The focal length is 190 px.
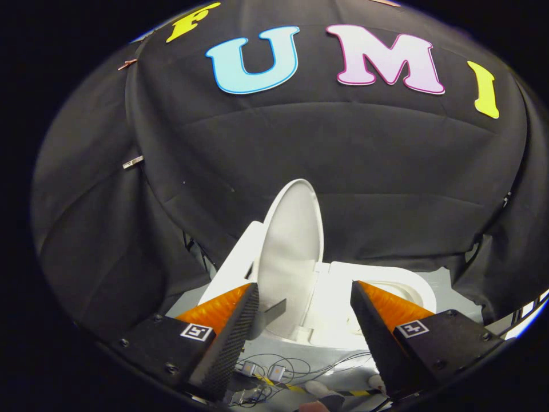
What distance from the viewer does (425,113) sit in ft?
1.231

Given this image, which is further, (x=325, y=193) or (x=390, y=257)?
(x=390, y=257)

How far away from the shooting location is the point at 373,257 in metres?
0.871

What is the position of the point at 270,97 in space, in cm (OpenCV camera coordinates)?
(-2.8, -40.4, 51.7)

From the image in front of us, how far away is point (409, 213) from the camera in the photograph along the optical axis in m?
0.640

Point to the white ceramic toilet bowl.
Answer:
(329, 337)

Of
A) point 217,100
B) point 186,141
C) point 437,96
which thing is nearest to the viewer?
point 437,96

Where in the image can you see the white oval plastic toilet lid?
(291, 246)

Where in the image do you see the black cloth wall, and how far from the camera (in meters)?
[334,160], 0.606 meters

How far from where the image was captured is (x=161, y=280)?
3.113ft

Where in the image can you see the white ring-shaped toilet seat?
(386, 280)

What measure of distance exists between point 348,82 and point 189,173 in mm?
772

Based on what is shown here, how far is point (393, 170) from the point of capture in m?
0.555

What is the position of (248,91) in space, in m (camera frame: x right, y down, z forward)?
(-0.106, -0.438, 0.518)

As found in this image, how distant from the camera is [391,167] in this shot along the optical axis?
0.551 metres

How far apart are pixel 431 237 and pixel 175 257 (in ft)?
4.704

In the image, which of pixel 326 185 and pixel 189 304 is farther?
pixel 189 304

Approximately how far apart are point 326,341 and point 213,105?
3.099 ft

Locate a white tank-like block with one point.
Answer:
(231, 266)

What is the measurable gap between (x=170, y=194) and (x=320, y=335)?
0.934 meters

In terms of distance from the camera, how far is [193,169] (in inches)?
31.30

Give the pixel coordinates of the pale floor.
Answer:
(346,375)

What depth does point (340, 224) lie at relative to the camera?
0.782 meters
